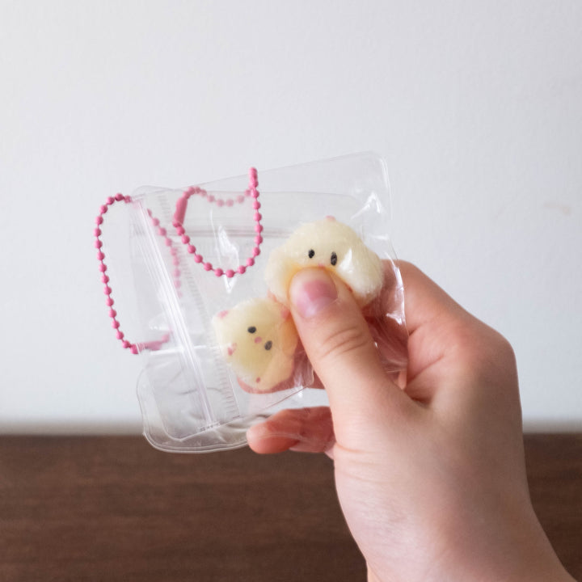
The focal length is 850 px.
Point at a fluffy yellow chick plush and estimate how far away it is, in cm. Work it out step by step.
Position in the image: (327, 256)
Edge pixels: (270, 255), (381, 265)
Apparent size = sqrt((381 - 270)^2 + (265 - 255)^2) = 111 px
Actual size: about 3.8 cm
Distance = focal length * actual size / apparent size = 850 * 3.8 / 111 = 29.1 cm
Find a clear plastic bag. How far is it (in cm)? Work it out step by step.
Position in the image: (243, 292)
Edge pixels: (144, 430), (372, 156)
Apparent size = sqrt((372 - 144)^2 + (430 - 156)^2) = 356 px
Actual size: about 12.3 cm
Distance = focal length * actual size / apparent size = 850 * 12.3 / 356 = 29.4 cm
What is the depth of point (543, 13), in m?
0.361
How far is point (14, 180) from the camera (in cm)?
38.6
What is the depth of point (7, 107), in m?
0.373
